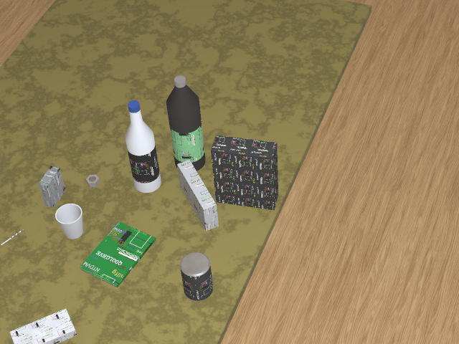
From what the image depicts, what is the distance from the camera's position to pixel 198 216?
8.141ft

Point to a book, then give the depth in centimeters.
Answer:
[117,254], 240.7 centimeters

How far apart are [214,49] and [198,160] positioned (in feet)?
1.742

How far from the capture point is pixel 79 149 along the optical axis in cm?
269.2

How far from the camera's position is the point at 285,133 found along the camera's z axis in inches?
105.85

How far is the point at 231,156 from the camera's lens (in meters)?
2.373

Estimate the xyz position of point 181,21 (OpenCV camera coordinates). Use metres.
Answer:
(-0.159, -0.503, 3.075)

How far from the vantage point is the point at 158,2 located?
3152 mm

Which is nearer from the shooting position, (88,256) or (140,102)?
(88,256)

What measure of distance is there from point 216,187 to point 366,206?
131.9cm

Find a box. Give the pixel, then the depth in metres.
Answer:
(245, 172), 2.405 metres

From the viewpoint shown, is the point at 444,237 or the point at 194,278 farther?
the point at 444,237

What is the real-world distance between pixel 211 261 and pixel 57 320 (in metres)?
0.418

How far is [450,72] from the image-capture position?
416.8 centimetres

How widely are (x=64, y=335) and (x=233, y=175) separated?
0.594m

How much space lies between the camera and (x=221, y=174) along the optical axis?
2432mm

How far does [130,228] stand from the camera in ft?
8.078

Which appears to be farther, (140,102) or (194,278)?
(140,102)

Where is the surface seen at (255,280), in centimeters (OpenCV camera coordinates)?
(9.8, 40.5, 344.4)
